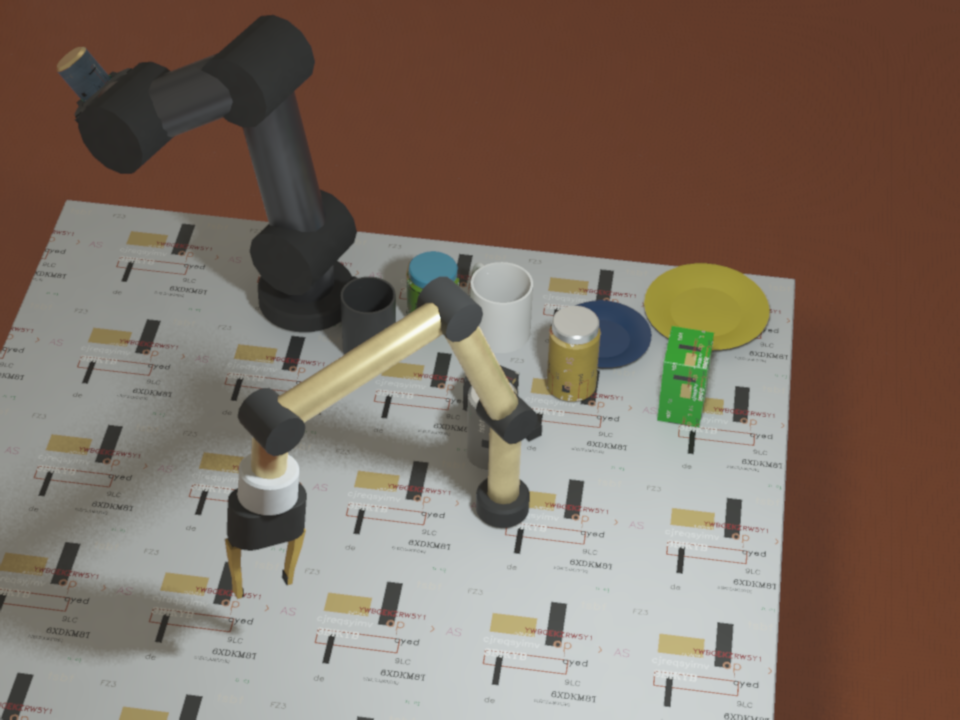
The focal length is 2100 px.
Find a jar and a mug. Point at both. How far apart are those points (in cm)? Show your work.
Jar: pixel (573, 353), depth ≈ 288.6 cm
Mug: pixel (503, 304), depth ≈ 295.8 cm
Difference in the image plane ≈ 11.8 cm
Depth difference = 295.8 − 288.6 = 7.2 cm
Straight-line distance = √(difference in the image plane² + depth difference²) = √(11.8² + 7.2²) = 13.8 cm
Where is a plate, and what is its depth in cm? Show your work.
Pixel: (708, 303)
Edge pixels: (647, 289), (767, 321)
Span in the image = √((767 − 647)² + (321 − 289)²) = 124 px
Physical span ≈ 18.3 cm
Depth = focal length × physical span / span in the image = 2100 × 18.3 / 124 = 309.9 cm
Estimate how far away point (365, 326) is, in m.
2.945
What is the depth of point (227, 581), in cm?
271.8
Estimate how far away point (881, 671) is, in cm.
363.0
